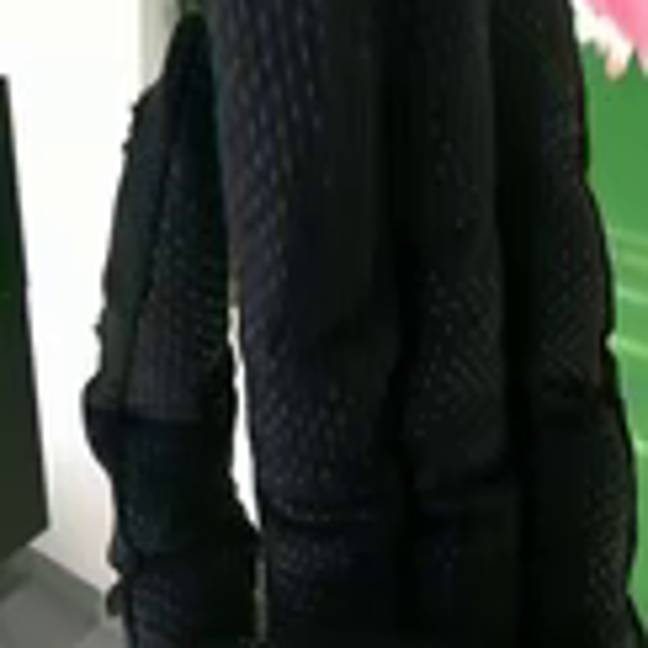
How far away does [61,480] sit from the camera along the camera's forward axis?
106.01 inches

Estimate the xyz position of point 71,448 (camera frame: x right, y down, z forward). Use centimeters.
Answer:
(-106.6, 30.3, 263.5)

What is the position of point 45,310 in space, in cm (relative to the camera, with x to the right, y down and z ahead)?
(-114.1, -2.6, 258.2)

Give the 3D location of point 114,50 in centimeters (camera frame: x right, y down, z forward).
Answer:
(-76.3, -56.0, 231.4)

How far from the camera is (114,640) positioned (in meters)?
2.95

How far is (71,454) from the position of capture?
264.3cm

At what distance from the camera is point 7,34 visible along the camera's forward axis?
2.47 metres

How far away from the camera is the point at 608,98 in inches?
44.10

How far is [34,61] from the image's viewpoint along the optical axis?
244.1cm

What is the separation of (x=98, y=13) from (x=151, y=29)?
0.627 feet

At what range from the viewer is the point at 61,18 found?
2.38 metres

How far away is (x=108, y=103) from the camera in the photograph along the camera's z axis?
234.7 centimetres

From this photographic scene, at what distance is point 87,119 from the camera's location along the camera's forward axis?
238.8cm
